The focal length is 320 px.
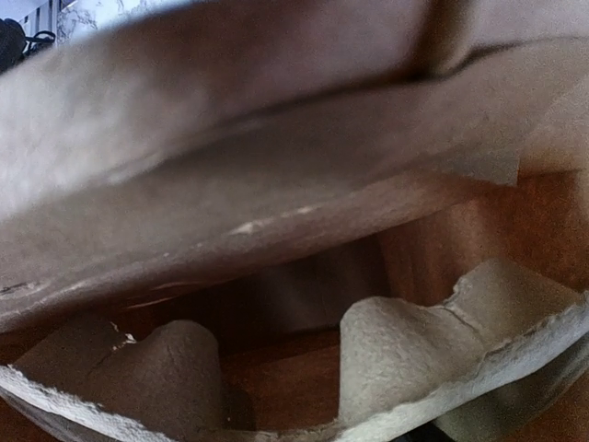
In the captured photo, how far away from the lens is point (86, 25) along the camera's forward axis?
0.365m

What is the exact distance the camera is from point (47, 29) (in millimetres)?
363
